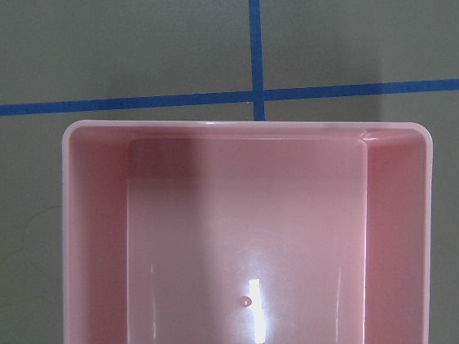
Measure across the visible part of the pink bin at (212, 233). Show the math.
True size ≈ 24.2 cm
Edges: (63, 232), (429, 232)
Size in the image = 429 - 63 = 366 px
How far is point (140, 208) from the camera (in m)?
0.349
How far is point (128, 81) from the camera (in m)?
0.350
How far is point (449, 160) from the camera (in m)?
0.344
